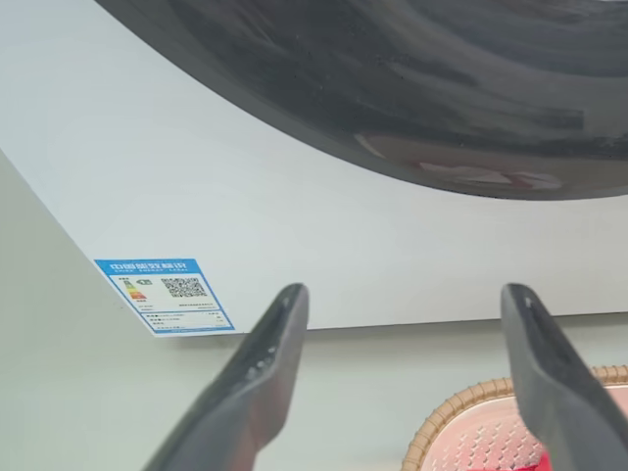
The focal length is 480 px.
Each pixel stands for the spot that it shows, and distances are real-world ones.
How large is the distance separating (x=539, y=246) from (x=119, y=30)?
288 mm

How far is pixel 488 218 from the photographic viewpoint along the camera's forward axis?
31.5cm

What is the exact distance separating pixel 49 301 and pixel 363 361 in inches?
13.19

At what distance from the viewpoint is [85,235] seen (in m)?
0.345

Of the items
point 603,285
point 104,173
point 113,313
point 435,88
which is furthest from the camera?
point 113,313

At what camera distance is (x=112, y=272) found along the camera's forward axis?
377mm

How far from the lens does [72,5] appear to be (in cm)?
22.1

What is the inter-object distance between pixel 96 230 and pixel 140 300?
9.0cm

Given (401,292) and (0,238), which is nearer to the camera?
(401,292)

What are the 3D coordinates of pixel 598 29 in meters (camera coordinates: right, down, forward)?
(0.129, -0.095, 0.206)

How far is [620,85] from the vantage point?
215mm

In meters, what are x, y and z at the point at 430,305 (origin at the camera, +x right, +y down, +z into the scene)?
(0.103, 0.061, 0.409)

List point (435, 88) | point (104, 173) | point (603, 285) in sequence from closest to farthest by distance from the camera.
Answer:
point (435, 88), point (104, 173), point (603, 285)

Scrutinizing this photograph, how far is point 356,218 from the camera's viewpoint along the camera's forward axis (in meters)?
0.320

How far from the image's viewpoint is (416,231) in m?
0.328

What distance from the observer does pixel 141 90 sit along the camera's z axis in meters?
0.252

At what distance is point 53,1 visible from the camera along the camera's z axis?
0.220 metres

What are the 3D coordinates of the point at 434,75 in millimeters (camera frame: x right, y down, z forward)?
(55, -73, 219)

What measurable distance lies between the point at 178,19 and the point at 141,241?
0.597 ft

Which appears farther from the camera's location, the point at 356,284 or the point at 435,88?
the point at 356,284

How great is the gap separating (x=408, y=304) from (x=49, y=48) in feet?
0.974

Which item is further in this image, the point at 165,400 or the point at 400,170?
the point at 165,400

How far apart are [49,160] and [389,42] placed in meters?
0.197
